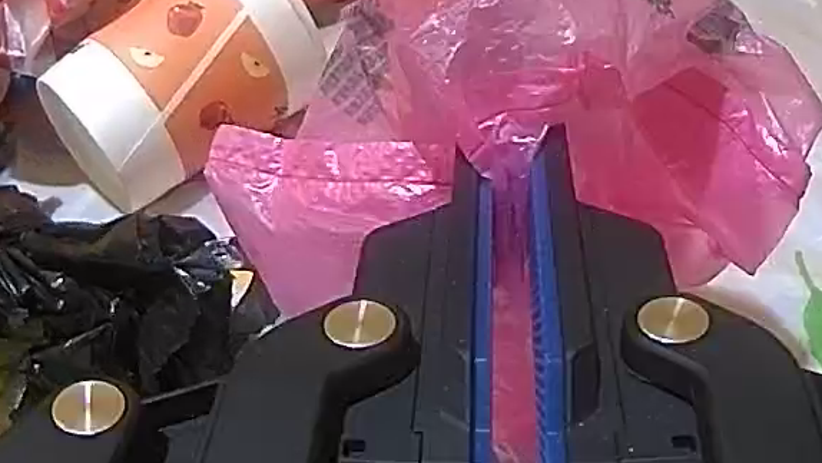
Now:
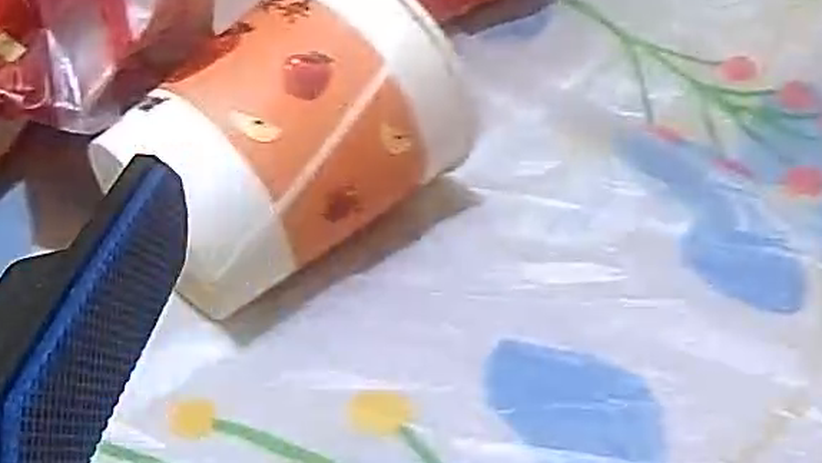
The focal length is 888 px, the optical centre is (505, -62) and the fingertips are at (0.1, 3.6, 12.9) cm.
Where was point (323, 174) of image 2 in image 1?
[197, 91]
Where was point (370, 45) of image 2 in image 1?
out of view
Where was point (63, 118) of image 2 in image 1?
[15, 63]
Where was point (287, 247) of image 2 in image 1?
[172, 148]
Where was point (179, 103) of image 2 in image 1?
[94, 46]
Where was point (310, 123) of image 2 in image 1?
[185, 54]
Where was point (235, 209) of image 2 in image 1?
[131, 120]
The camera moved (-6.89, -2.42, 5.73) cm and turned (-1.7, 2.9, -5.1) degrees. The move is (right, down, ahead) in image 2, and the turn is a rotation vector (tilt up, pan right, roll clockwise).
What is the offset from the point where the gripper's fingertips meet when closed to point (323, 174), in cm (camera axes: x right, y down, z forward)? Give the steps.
In image 1: (197, 91)
Lens distortion: too large to triangulate
Estimated depth ≈ 19.8 cm
Right of the camera ≈ -4.2 cm
Down from the camera ≈ 5.5 cm
From the fingertips = (right, down, depth) - fingertips = (-4.2, 5.5, 19.8) - (0.1, 3.6, 12.9) = (-4.3, 1.9, 6.9) cm
Between the fingers? no
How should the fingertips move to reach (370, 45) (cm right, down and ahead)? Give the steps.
In image 1: out of view, so can't triangulate
Estimated depth ≈ 21.2 cm
Right of the camera = (x - centre x) × depth / focal length = (370 - 505) × 21.2 / 888 = -3.2 cm
Down from the camera = (y - centre y) × depth / focal length = (45 - (-62)) × 21.2 / 888 = 2.6 cm
From the fingertips = (right, down, depth) - fingertips = (-3.2, 2.6, 21.2) - (0.1, 3.6, 12.9) = (-3.3, -1.0, 8.3) cm
Between the fingers? no
